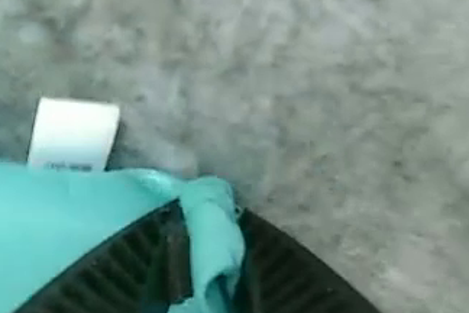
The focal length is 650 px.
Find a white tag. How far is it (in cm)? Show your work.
Location: (73, 132)
Edge pixels: (32, 130), (115, 139)
Size in pixels = √((115 - 32)² + (139 - 130)²) = 83 px
Physical size ≈ 1.5 cm
Depth = focal length · physical size / size in pixels = 650 · 1.5 / 83 = 11.7 cm
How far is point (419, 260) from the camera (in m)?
0.132
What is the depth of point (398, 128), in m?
0.116
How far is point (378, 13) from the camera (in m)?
0.104
